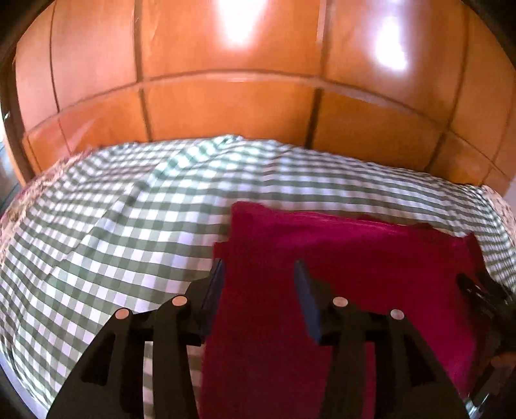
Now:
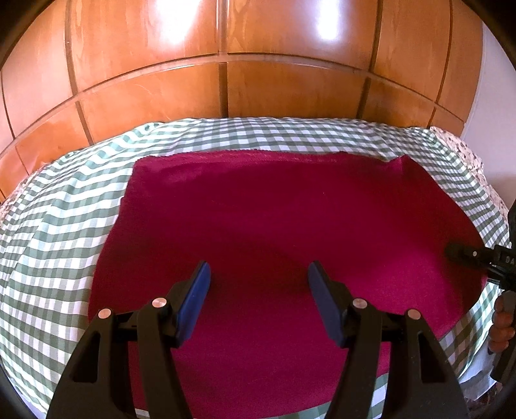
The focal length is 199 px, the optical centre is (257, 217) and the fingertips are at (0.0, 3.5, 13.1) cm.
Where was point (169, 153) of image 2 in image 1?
[263, 190]
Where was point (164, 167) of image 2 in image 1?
[276, 223]
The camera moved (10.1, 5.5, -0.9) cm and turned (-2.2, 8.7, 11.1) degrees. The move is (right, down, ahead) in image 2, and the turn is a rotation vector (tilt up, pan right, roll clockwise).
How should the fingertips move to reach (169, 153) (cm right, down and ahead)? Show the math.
In image 1: (263, 190)
Lens distortion: too large to triangulate
Depth by eye ≈ 29.1 cm
Right of the camera ≈ -14.3 cm
Down from the camera ≈ -10.5 cm
Offset = (right, down, depth) − fingertips = (-14.3, -10.5, 29.1) − (0.0, 3.5, 13.1) = (-14.3, -14.0, 16.0) cm
Between the fingers? no
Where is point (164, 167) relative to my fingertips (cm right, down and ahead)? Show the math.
In image 1: (276, 223)
Lens distortion: too large to triangulate
Depth by eye ≈ 21.4 cm
Right of the camera ≈ -11.0 cm
Down from the camera ≈ -5.9 cm
Offset = (right, down, depth) − fingertips = (-11.0, -5.9, 21.4) − (0.0, 3.5, 13.1) = (-11.0, -9.4, 8.3) cm
Between the fingers? no
